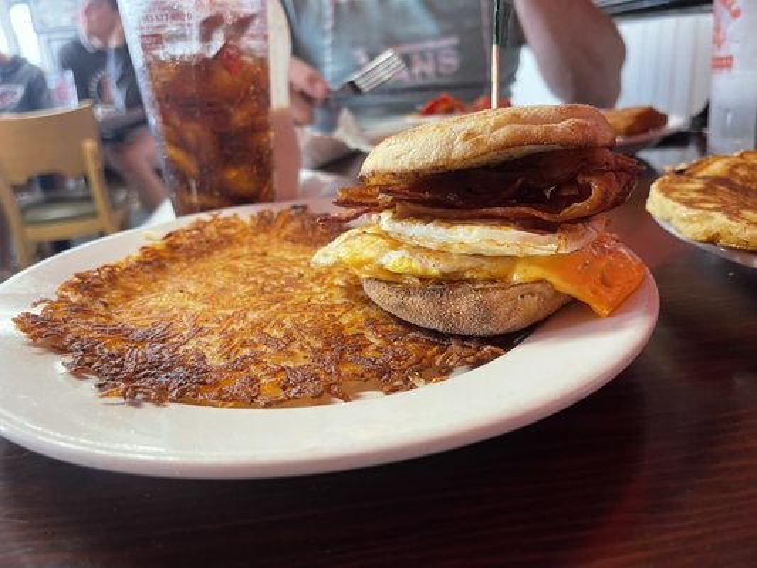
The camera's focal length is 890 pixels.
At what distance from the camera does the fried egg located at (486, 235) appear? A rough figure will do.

34 cm.

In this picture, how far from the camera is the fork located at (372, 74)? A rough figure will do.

89 cm.

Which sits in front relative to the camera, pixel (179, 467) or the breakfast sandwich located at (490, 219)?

Pixel (179, 467).

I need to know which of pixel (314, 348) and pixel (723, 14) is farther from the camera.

Pixel (723, 14).

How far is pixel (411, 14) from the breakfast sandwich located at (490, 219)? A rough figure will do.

96 cm.

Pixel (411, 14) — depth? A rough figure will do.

124 cm.

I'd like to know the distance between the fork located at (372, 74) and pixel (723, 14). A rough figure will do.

38 cm.

